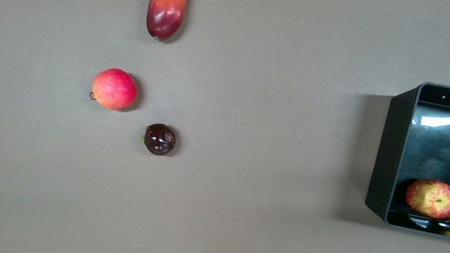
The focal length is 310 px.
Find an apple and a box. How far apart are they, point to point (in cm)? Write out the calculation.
Apple: pixel (432, 197), depth ~ 53.6 cm
Box: pixel (391, 160), depth ~ 53.2 cm
Gap across the image ~ 10.0 cm
Depth gap = 53.6 - 53.2 = 0.4 cm
Total distance = sqrt(gap across the image**2 + depth gap**2) = sqrt(10.0**2 + 0.4**2) = 10.0 cm
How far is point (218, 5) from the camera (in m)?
0.586
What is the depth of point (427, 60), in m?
0.576
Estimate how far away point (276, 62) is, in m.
0.591
